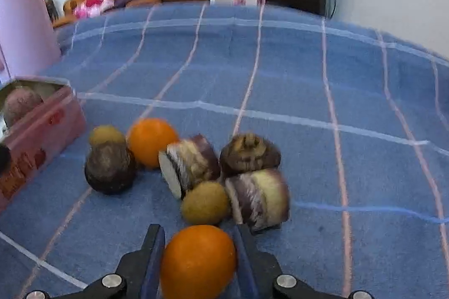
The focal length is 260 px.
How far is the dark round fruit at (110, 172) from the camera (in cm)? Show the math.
Real span ≈ 3.7 cm
Edges: (110, 141), (110, 194)
Span in pixels = 194 - 141 = 53 px
Distance = focal length * real span / span in pixels = 260 * 3.7 / 53 = 18.2 cm
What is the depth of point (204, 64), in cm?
30.9
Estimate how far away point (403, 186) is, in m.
0.15
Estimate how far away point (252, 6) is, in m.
0.32
